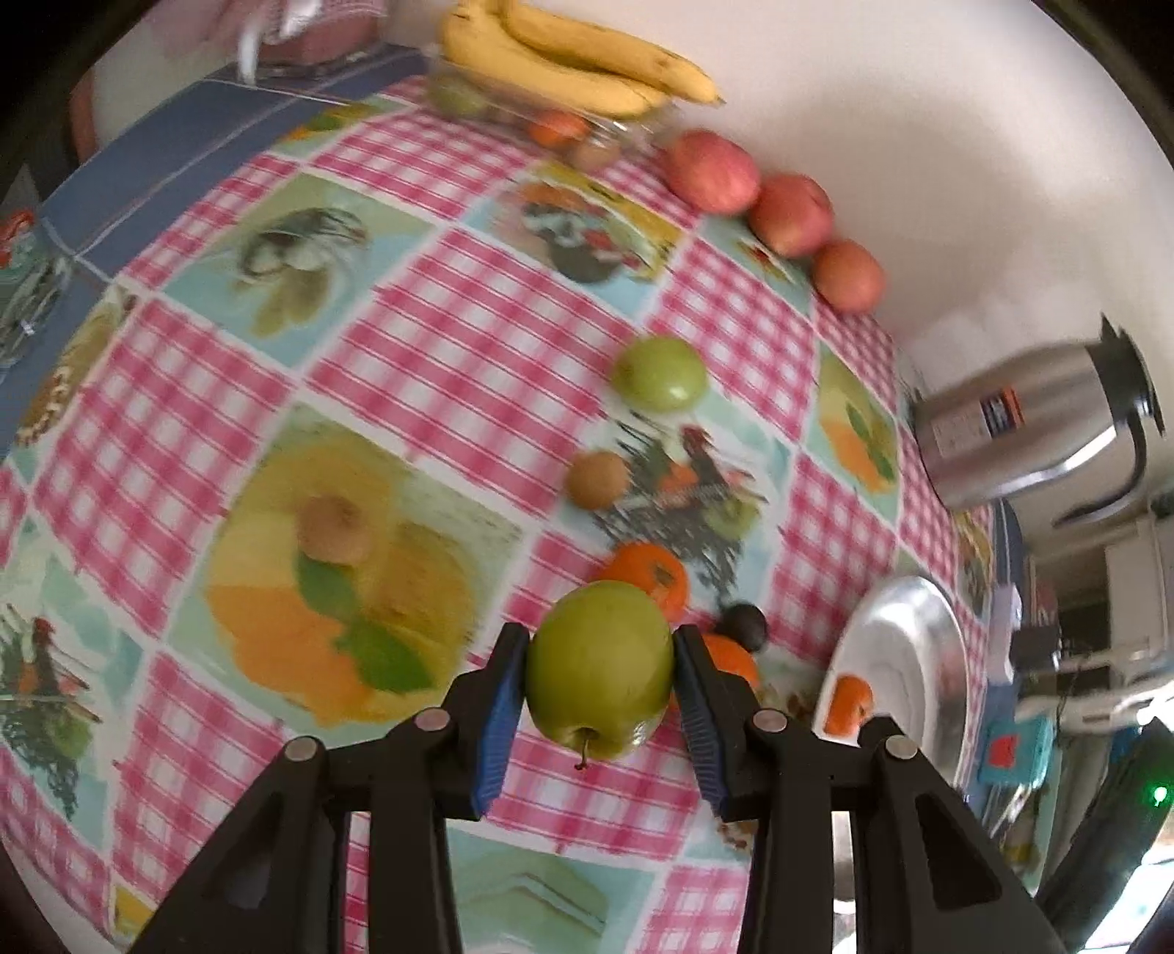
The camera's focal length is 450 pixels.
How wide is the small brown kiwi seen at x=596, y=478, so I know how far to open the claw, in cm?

My estimate is 2.6 centimeters.

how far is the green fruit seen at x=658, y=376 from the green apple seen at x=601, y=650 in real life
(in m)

Estimated: 0.138 meters.

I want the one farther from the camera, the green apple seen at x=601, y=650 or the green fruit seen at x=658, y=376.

The green fruit is further away.

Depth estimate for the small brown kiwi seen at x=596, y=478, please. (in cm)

It's 18.1 centimeters away.

